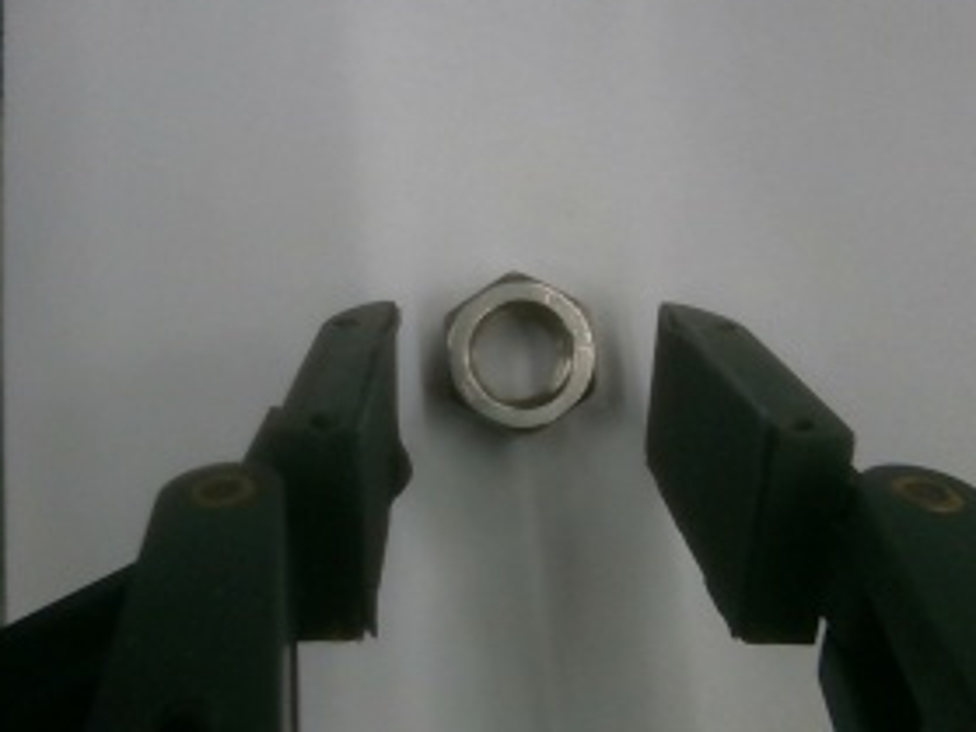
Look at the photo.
* **width of the nut in scene:** 21 millimetres
